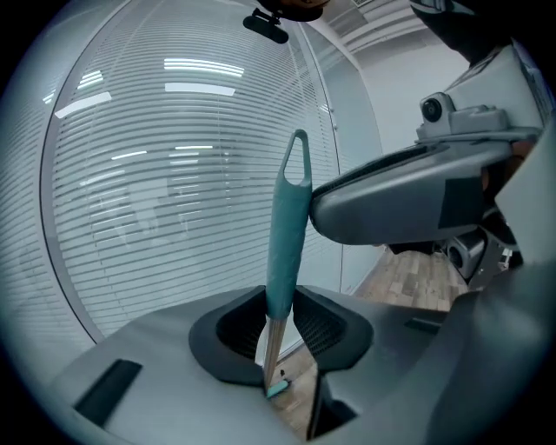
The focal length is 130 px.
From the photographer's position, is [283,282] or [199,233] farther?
[199,233]

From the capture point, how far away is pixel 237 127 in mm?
327

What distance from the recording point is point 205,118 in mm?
274

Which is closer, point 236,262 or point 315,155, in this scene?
point 236,262

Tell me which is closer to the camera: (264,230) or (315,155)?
(264,230)

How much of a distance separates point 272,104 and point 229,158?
0.278 metres

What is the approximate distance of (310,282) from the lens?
556mm

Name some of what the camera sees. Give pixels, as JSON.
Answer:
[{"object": "handle", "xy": [287, 226]}]

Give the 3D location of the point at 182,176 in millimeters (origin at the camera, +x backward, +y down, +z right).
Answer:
(-268, -111, -234)

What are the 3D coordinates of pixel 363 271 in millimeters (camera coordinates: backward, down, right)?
(-994, 438, 740)

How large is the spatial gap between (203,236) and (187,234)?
0.042 meters

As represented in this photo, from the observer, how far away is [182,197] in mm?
272

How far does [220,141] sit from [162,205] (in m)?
0.223

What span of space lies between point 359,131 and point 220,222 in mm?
1130

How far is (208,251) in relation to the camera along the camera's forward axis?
1.034 feet

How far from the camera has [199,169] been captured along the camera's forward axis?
0.945ft

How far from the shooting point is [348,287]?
2.737 ft

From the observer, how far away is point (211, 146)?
0.296 m
